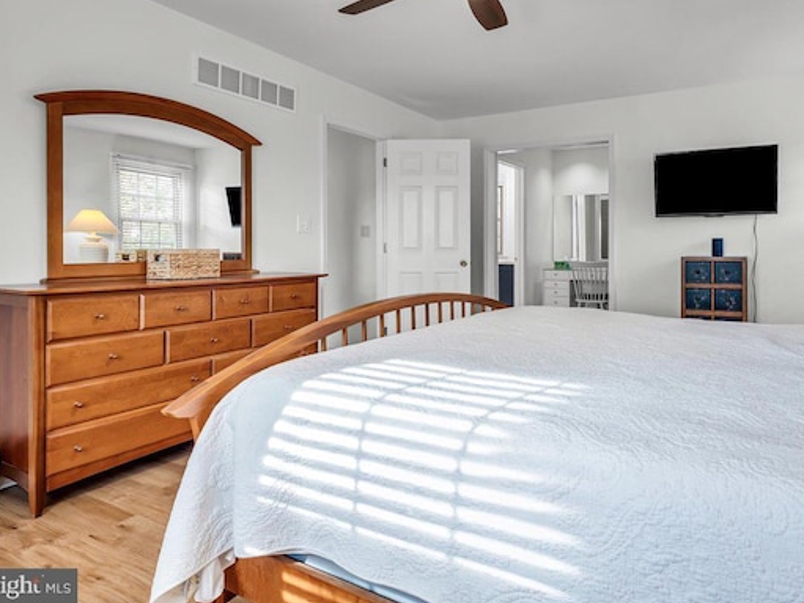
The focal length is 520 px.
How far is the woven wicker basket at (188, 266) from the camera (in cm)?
277.0
